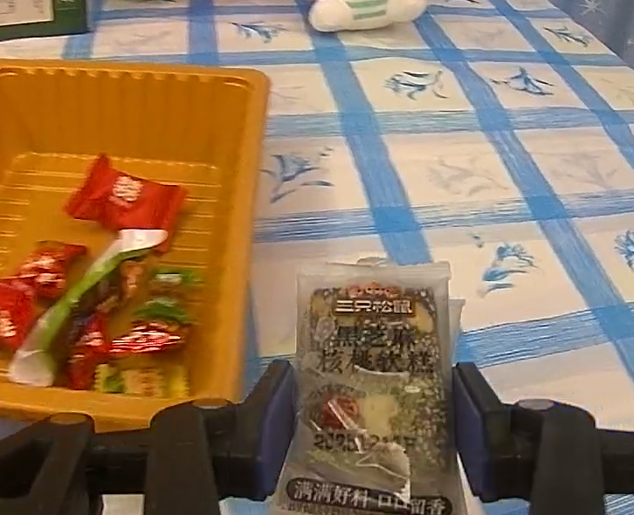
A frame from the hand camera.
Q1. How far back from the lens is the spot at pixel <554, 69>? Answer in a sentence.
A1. The spot at pixel <554, 69> lies at roughly 60.8 cm from the camera.

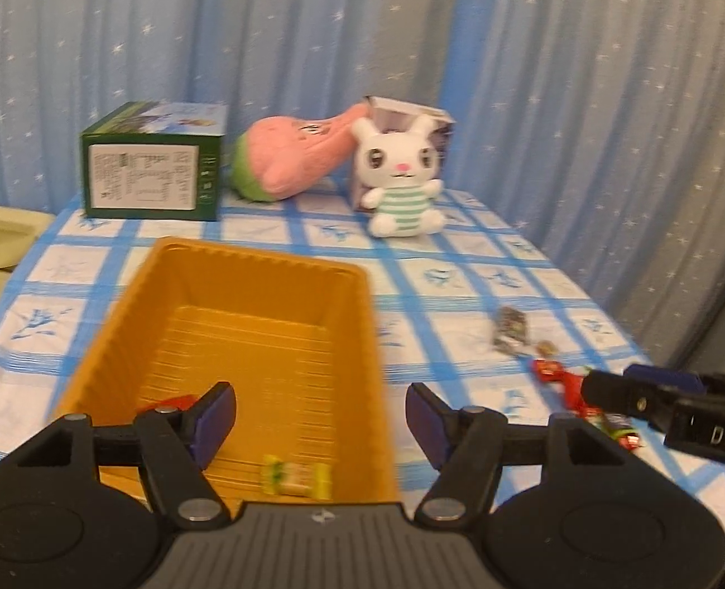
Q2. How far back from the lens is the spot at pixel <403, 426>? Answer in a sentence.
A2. The spot at pixel <403, 426> lies at roughly 34.8 cm from the camera.

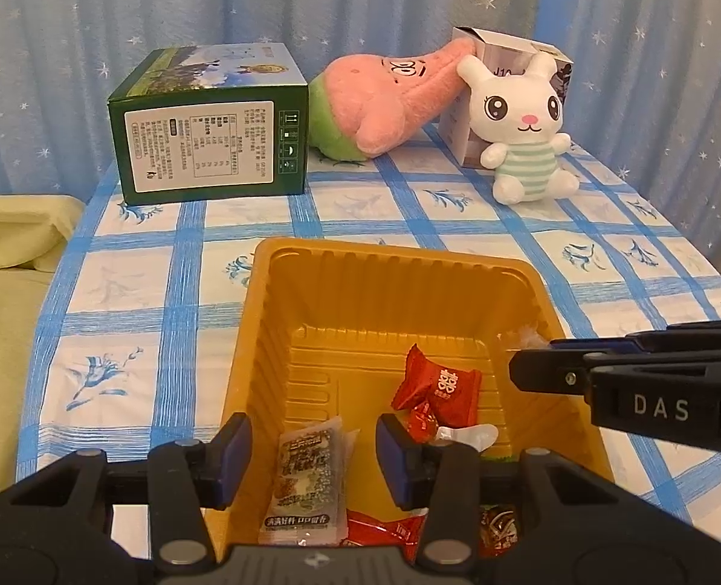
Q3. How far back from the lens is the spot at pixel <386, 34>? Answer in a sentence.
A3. The spot at pixel <386, 34> lies at roughly 71.9 cm from the camera.

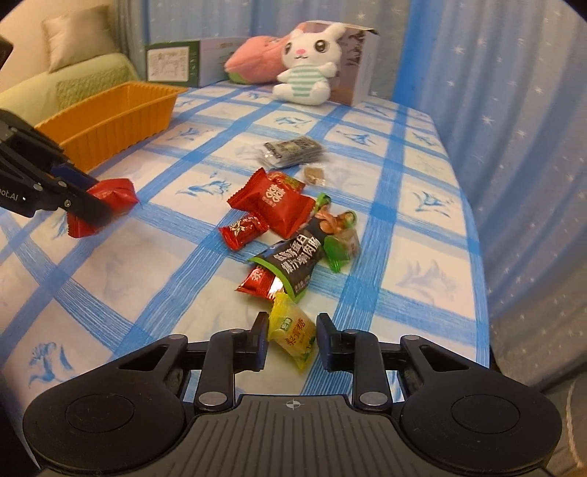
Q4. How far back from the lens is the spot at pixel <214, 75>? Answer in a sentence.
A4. The spot at pixel <214, 75> lies at roughly 57.4 cm from the camera.

